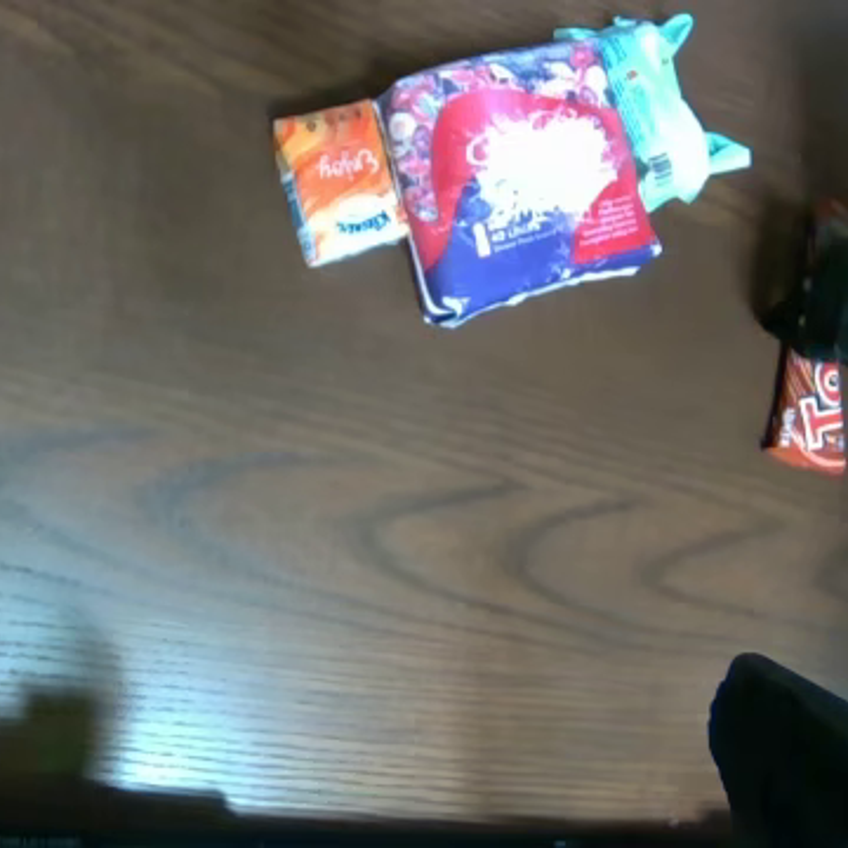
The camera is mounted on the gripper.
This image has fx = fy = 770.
Q: what depth is the orange packet at <330, 144> at
Give it in inches. Answer in a sentence.
A: The camera's distance to the orange packet at <330, 144> comes out to 15.2 inches.
Q: For a 1.1 inches opening, is the orange packet at <330, 144> narrow enough?
A: No.
Q: Depth to the red wrapper at <806, 434>, please. Give it in inches. Answer in a sentence.
A: From where the picture was taken, the red wrapper at <806, 434> is about 19.3 inches away.
Q: Distance of the orange packet at <330, 144> relative to the red wrapper at <806, 434>, in inches? Answer in a sentence.
A: The distance from the red wrapper at <806, 434> to the orange packet at <330, 144> is 13.9 inches.
